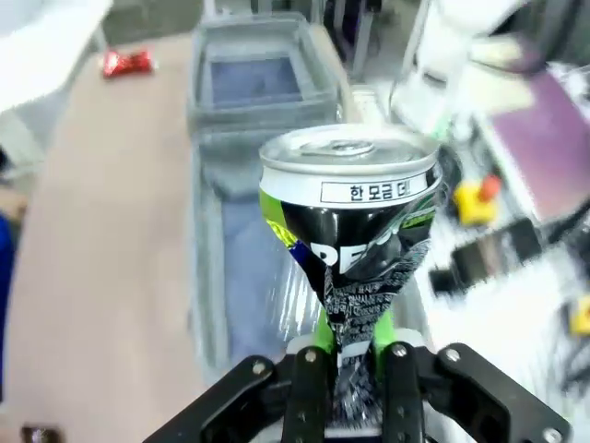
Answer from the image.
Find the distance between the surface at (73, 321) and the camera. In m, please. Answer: About 0.357 m
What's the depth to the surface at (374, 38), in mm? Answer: About 1953 mm
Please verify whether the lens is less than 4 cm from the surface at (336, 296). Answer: Nope
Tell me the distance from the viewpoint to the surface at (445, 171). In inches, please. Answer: About 26.4 in
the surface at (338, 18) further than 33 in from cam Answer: Yep
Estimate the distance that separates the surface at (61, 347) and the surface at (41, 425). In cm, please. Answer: About 11.6 cm
